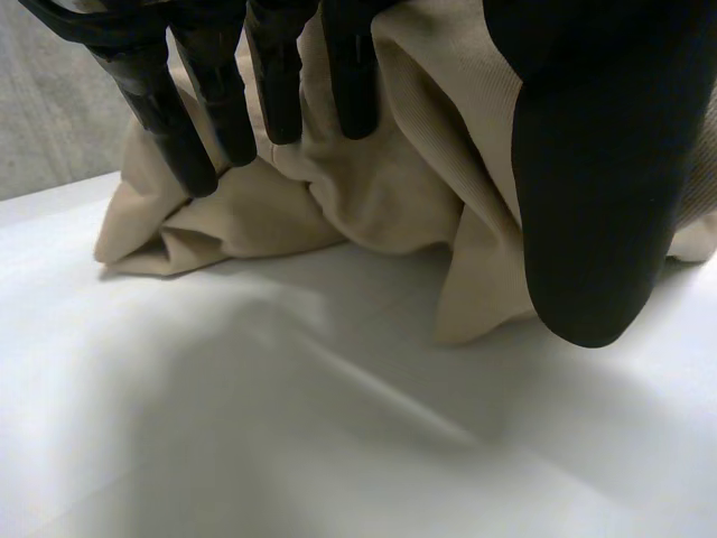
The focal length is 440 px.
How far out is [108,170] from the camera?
58.3cm

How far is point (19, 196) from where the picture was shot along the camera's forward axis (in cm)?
52.7

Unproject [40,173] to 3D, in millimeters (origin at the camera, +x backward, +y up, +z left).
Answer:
(-536, 123, 392)

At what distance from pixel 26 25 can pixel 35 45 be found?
0.020 m

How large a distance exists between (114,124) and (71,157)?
0.069m

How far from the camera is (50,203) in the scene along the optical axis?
460 mm

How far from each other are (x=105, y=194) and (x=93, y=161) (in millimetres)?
150

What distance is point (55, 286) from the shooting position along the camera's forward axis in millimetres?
256

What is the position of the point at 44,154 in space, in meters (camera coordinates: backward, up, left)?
(-0.532, 0.145, 0.385)

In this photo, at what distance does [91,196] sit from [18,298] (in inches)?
9.80

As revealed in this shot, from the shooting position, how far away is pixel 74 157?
21.82 inches

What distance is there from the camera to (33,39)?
49.8 cm

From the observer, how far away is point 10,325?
8.67 inches

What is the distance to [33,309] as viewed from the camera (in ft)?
0.767

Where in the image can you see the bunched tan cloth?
(370, 191)
